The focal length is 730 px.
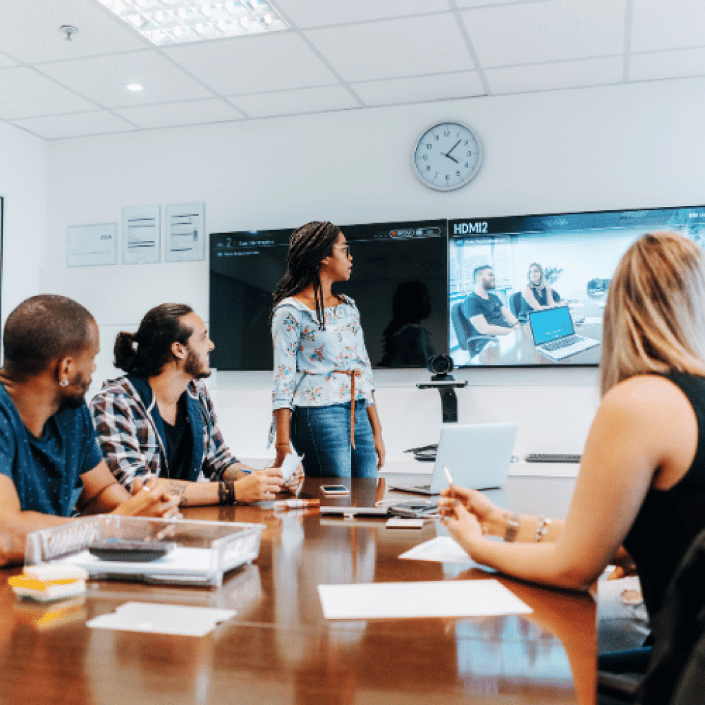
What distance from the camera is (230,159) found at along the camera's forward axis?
4340mm

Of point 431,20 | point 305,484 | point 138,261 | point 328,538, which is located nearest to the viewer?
point 328,538

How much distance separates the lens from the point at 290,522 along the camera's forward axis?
5.27 feet

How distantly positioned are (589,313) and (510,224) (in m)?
0.62

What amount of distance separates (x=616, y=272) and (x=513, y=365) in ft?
9.01

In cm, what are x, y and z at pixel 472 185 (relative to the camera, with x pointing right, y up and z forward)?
(65, 91, 395)

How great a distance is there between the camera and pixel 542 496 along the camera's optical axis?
11.2ft

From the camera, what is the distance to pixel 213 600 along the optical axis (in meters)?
1.00

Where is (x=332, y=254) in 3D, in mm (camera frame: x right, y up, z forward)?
(-74, 371, 2756)

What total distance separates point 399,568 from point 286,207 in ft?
10.9

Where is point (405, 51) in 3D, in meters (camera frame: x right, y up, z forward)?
(0.25, 1.42, 3.44)

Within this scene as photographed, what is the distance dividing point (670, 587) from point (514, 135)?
3576 millimetres

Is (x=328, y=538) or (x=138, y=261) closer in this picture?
(x=328, y=538)

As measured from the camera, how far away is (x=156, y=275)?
4449 mm

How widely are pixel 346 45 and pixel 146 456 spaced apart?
2278mm

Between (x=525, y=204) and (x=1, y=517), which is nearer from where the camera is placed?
(x=1, y=517)

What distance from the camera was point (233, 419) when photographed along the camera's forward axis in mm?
4262

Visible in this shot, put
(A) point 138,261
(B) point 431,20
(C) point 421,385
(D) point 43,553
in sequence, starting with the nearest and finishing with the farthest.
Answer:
(D) point 43,553
(B) point 431,20
(C) point 421,385
(A) point 138,261

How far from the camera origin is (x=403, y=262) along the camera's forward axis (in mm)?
3969

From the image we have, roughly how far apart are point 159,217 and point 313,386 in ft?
7.67

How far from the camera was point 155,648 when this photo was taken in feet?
2.70

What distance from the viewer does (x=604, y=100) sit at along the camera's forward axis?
3.80 meters
